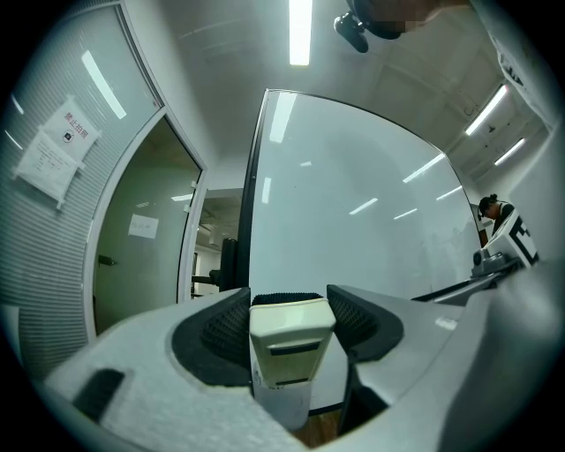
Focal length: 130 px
Input: What distance separates the eraser at (x=291, y=340) from the camera?
Output: 58 millimetres
Input: From the camera, how far is pixel (x=238, y=158)?
Output: 1736 millimetres
Input: Say the depth of pixel (x=261, y=161).
Output: 247 millimetres
Input: Which one is deeper in the image, pixel (x=189, y=279) or pixel (x=270, y=194)?
Output: pixel (x=189, y=279)
Input: Say the depth of pixel (x=392, y=204).
Output: 256 millimetres
Input: Depth of pixel (x=270, y=179) from the viewer?
Output: 234 millimetres
Input: What's the depth of pixel (x=252, y=272) in this frame?
Output: 182 millimetres
Input: What's the distance between the eraser at (x=291, y=340) and pixel (x=252, y=272)?
Output: 134 millimetres
